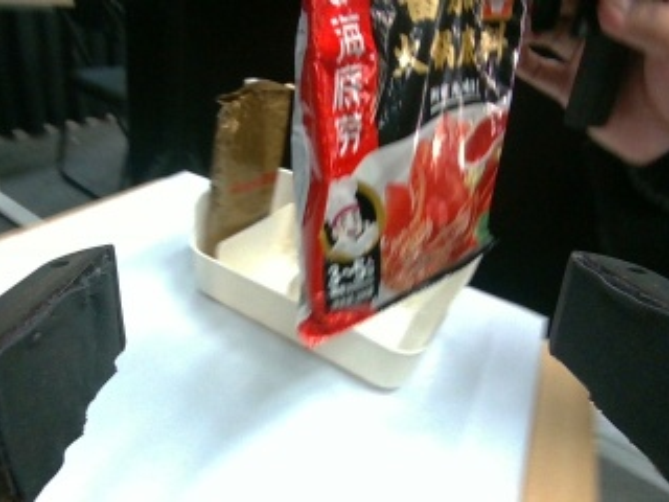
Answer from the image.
Prompt: I'd like the distance from the camera to the gold packet near x=245, y=157.
Response: 0.393 m

Prompt: how about point x=44, y=36, is it farther than 3 m from the camera
Response: nope

Prompt: How far does the camera sit from point x=594, y=268?
Response: 0.086 m

Prompt: What's the distance from my viewpoint to point x=544, y=367?
Response: 0.468 m

Prompt: In this picture, how far from the camera is point x=111, y=226?
Response: 0.484 m

Prompt: point x=53, y=109 further than 1.1 m from cam
Response: yep

Prompt: Tell me: point x=471, y=385 or point x=193, y=126, which is nearer the camera?
Response: point x=471, y=385

